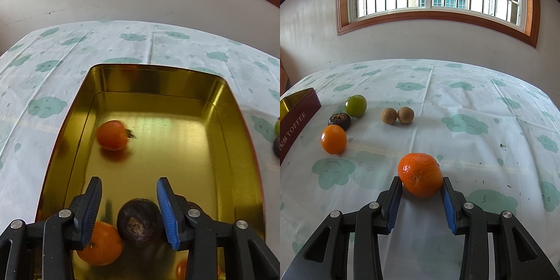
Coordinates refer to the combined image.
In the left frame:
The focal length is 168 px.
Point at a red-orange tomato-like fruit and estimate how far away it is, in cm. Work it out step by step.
Location: (112, 134)
Edge pixels: (101, 124), (125, 148)
Size in pixels = sqrt((125 - 101)^2 + (148 - 124)^2) = 34 px
True size ≈ 3.5 cm
Distance = focal length * true size / size in pixels = 168 * 3.5 / 34 = 17.3 cm
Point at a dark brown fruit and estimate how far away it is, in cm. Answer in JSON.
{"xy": [140, 222], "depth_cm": 11.1}
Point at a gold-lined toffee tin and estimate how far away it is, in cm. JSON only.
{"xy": [82, 96], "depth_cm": 16.7}
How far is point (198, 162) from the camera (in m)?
0.168
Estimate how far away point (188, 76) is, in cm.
18.7
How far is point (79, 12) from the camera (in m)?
0.766
